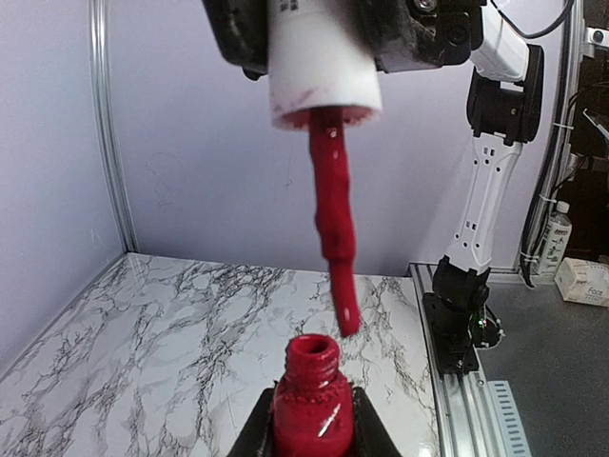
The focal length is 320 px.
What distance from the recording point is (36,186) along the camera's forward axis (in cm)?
47.1

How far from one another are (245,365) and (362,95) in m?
0.481

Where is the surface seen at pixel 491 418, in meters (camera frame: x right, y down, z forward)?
(0.253, 0.257, 0.351)

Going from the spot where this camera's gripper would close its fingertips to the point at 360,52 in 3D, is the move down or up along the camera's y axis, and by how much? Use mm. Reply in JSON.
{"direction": "up", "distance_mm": 78}

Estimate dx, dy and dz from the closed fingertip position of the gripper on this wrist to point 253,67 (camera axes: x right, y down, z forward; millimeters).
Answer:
(-10, -80, -47)

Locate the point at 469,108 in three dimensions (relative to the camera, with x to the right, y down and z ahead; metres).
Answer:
(0.212, -0.168, 0.371)

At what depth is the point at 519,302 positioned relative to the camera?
0.575 meters

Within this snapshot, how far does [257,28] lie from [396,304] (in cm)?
59.6

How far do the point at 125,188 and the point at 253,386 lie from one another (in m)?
0.596

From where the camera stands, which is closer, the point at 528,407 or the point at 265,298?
the point at 528,407

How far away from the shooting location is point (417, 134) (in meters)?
0.589

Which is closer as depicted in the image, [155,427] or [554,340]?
[155,427]

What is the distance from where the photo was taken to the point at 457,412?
36.9 centimetres

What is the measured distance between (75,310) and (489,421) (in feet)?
2.516

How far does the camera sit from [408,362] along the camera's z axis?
18.04 inches

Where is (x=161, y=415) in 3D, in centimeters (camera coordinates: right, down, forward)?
(-20.5, 24.8, 36.1)

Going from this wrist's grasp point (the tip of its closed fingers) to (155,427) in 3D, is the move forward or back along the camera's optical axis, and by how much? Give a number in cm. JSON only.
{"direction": "forward", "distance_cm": 24.9}

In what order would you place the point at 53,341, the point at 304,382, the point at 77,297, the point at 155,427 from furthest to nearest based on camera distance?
the point at 77,297
the point at 53,341
the point at 155,427
the point at 304,382

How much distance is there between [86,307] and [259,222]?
0.430 meters

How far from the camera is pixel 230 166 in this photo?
2.181ft

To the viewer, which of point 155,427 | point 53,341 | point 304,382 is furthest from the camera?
point 53,341

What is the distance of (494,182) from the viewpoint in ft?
1.215

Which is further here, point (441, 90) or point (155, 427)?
point (441, 90)

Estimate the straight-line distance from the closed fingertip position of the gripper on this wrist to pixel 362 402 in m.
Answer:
0.024

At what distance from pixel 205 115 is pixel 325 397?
0.663 m

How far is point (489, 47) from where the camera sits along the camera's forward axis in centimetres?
24.4

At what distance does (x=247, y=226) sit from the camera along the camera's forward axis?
723 mm
